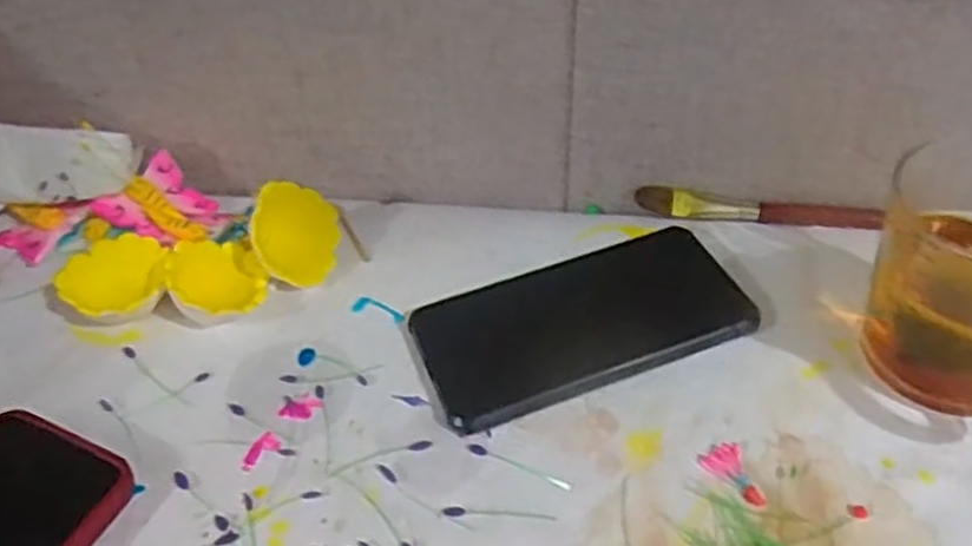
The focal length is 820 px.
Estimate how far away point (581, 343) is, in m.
0.414
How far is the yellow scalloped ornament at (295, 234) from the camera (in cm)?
44.9
